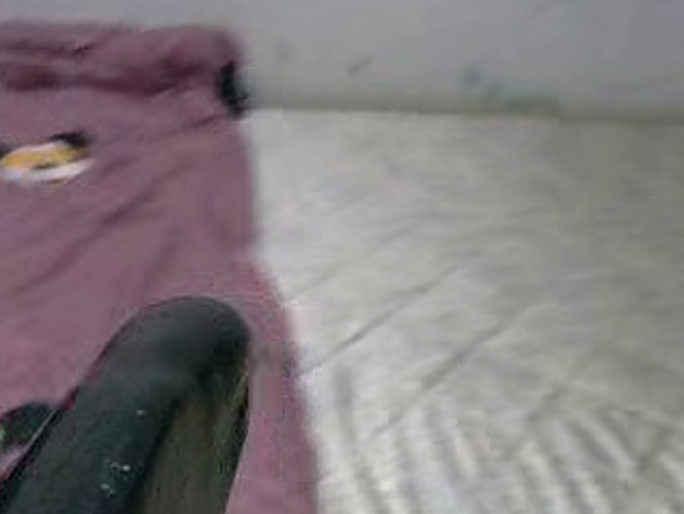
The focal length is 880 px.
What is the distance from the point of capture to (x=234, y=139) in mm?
1152

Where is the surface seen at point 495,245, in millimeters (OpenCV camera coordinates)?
(176, -13, 1000)

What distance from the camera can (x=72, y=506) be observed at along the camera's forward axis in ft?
0.208

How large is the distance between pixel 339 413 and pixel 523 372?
179 millimetres

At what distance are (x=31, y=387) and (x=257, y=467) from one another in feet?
0.645

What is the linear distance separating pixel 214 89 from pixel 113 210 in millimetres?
350

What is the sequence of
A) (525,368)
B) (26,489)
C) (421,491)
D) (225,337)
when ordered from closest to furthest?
(26,489) → (225,337) → (421,491) → (525,368)

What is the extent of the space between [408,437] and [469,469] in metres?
0.057

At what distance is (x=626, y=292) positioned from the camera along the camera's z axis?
36.29 inches

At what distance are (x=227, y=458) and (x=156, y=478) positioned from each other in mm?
28

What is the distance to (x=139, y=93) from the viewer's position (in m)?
1.211

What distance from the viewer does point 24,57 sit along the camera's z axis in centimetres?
120.6

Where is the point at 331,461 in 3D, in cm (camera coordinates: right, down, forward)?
(-0.8, 15.4, 65.8)

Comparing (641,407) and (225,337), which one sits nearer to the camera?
(225,337)

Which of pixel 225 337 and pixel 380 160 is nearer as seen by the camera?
pixel 225 337

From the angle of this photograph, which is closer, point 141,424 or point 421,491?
point 141,424

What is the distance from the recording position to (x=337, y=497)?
0.623 meters

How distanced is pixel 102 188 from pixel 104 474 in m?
0.952

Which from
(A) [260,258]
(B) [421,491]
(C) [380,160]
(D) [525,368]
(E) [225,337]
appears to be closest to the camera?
(E) [225,337]

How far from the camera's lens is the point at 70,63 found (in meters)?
1.206

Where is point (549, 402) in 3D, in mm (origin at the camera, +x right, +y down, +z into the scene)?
(178, 126, 739)

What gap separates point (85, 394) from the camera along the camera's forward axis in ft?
0.257

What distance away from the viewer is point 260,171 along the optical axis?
44.57 inches
